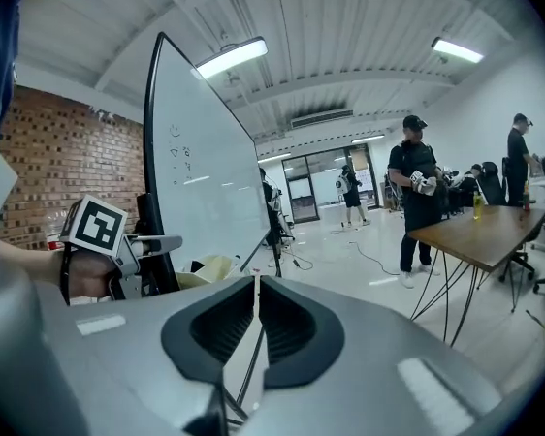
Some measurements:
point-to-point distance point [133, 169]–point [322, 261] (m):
2.5
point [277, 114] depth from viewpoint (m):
2.4
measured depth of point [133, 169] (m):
1.1
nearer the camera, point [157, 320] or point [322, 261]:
point [157, 320]
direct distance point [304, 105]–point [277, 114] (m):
0.5
